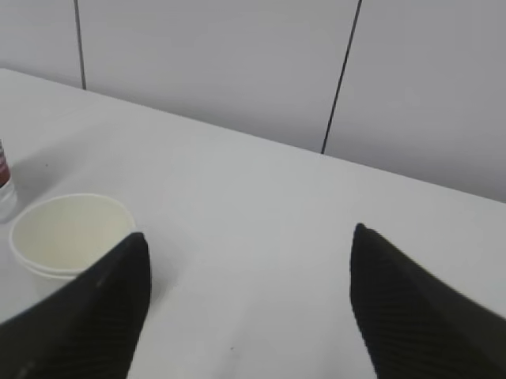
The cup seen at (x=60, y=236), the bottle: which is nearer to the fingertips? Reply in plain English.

Out of the cup seen at (x=60, y=236) and the bottle, the TCP is closer to the cup.

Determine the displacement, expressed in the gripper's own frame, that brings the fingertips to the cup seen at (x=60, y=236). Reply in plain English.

The hand-frame displacement from the fingertips to the cup seen at (x=60, y=236) is 128 mm left, 76 mm down and 131 mm forward.

